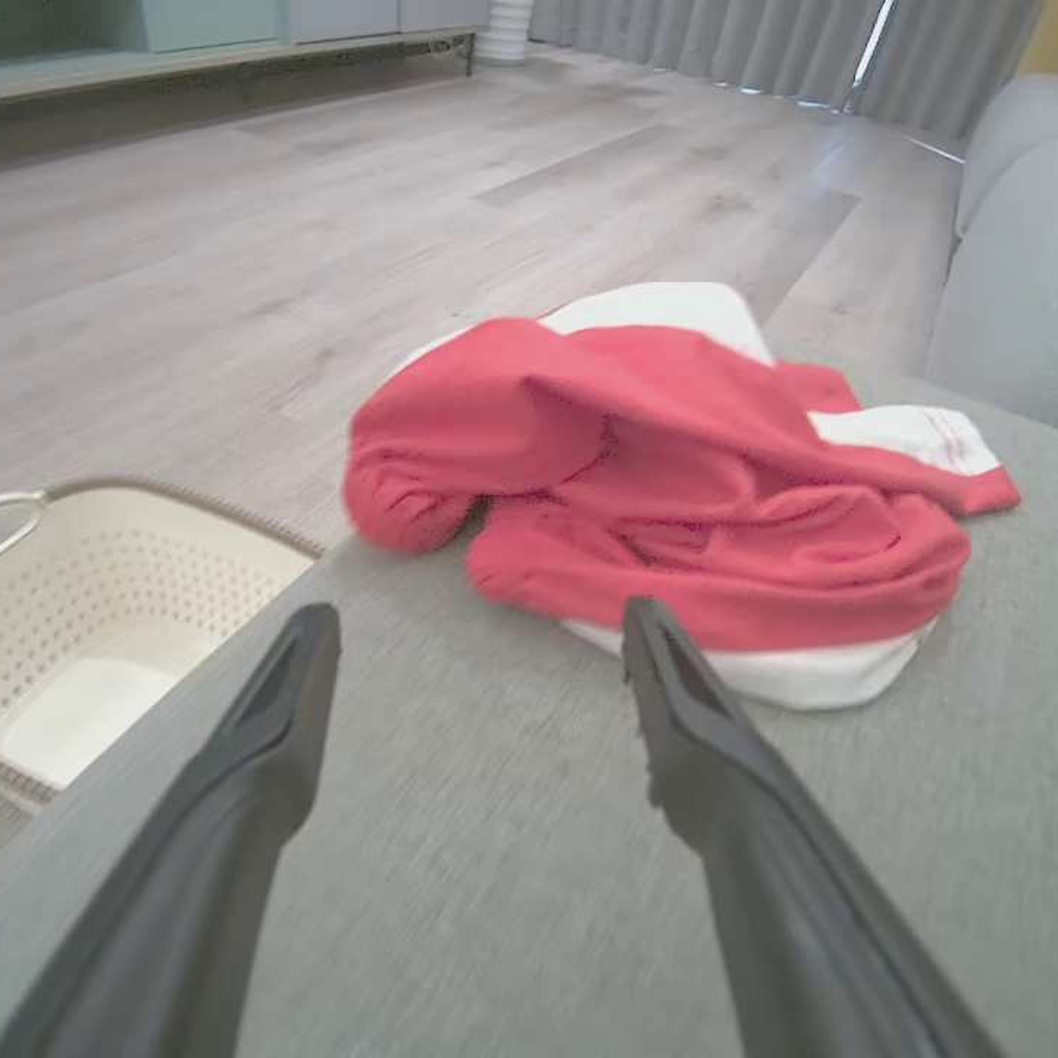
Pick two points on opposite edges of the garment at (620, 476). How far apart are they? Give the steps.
Physical size ≈ 18.1 cm
Edges: (374, 396), (956, 585)
Size in pixels = √((956 - 374)² + (585 - 396)²) = 612 px
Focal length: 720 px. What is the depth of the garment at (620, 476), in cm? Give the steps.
Depth = focal length · physical size / size in pixels = 720 · 18.1 / 612 = 21.3 cm
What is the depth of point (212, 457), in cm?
85.6
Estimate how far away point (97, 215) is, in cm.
135.9
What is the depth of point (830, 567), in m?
0.19
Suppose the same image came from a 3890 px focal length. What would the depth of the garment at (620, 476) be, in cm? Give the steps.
Depth = focal length · physical size / size in pixels = 3890 · 18.1 / 612 = 115.0 cm
